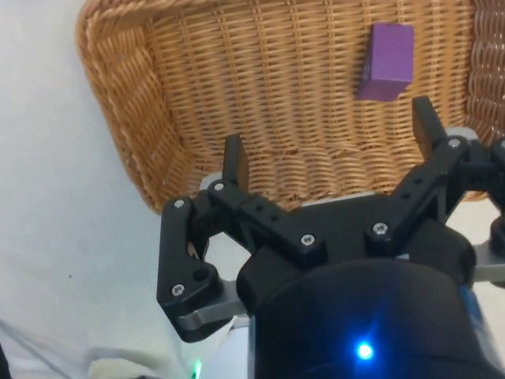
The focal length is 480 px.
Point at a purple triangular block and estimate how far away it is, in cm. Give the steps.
Pixel: (387, 61)
Opposite edges: (383, 101), (392, 23)
Span in pixels = sqrt((392 - 383)^2 + (101 - 23)^2) = 79 px
Real span: about 5.9 cm
Depth = focal length * real span / span in pixels = 480 * 5.9 / 79 = 35.8 cm
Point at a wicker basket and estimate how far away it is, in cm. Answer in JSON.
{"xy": [205, 118], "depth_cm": 40.0}
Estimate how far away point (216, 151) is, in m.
0.419
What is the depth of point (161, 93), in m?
0.387
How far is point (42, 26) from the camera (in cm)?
37.3
